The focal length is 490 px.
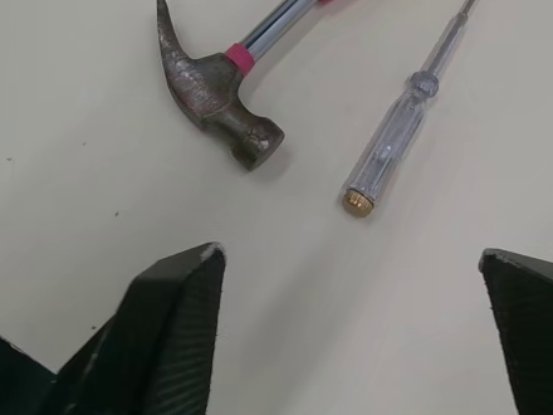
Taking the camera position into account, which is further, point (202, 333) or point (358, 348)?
point (358, 348)

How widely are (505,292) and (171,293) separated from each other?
6.1 centimetres

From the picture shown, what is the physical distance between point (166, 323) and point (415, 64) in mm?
183

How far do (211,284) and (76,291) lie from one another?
0.117m

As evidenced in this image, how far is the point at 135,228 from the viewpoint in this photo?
19.4 centimetres

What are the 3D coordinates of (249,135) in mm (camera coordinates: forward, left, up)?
(188, 10, 27)

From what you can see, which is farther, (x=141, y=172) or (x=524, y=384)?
(x=141, y=172)

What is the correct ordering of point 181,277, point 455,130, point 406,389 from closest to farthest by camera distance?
1. point 181,277
2. point 406,389
3. point 455,130

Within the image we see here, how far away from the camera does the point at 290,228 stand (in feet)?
0.653

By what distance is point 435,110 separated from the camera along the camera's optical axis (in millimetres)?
212

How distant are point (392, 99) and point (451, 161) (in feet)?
0.121

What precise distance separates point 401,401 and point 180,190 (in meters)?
0.121

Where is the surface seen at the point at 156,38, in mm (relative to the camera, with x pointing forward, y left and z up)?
(206, 48, 68)

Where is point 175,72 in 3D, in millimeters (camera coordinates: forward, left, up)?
(194, 39, 51)

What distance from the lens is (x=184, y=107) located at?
19.8cm

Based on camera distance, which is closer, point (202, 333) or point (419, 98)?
point (202, 333)

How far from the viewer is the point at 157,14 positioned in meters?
0.200

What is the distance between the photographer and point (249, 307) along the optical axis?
0.192m

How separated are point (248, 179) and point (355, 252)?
0.052 meters

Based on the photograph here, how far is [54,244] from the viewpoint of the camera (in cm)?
19.0

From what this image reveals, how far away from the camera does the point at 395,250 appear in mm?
201

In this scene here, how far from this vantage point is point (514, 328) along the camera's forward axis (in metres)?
0.085

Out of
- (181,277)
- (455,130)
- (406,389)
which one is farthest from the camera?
(455,130)
